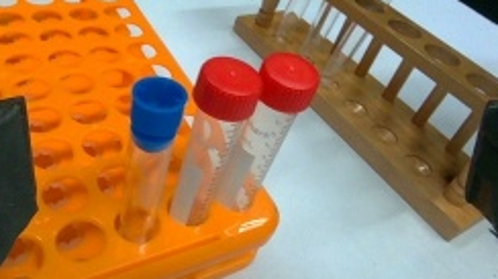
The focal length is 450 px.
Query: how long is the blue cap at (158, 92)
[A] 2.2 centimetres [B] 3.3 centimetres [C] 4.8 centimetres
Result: A
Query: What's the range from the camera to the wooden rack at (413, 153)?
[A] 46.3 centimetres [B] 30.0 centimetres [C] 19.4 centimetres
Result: B
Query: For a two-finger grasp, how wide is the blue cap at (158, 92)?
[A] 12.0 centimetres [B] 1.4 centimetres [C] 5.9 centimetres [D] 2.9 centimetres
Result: B
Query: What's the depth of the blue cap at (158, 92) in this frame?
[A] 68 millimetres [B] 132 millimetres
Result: B
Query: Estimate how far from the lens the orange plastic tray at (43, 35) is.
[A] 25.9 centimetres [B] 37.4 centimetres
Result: A
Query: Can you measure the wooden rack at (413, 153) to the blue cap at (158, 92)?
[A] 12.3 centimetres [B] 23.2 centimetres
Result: B
